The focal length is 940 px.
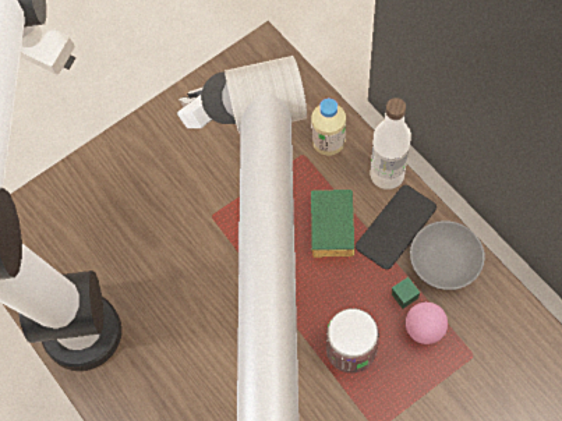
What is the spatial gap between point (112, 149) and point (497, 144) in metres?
0.815

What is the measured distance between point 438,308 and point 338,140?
34.7 centimetres

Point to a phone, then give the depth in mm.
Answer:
(395, 227), 1597 mm

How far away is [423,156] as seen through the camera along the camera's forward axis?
2350mm

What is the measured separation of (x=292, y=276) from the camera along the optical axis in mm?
951

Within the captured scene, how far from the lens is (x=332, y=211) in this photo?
1.584 m

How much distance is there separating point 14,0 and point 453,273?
0.812m

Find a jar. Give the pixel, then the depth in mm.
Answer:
[352,340], 1429 mm

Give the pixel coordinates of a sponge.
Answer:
(332, 223)

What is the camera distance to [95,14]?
8.469 feet

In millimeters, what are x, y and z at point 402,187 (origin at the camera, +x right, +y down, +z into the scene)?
(211, -40, 1628)

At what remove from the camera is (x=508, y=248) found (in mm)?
2244

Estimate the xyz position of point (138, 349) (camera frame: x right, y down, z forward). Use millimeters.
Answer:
(-233, 227, 1539)

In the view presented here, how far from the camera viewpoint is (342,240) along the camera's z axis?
1.561 metres

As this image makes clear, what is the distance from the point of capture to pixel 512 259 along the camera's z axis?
223.2cm

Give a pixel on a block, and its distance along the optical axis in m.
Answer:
(405, 293), 1.522 m

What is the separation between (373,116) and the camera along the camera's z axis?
2.411 metres

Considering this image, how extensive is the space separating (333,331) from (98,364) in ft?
1.278
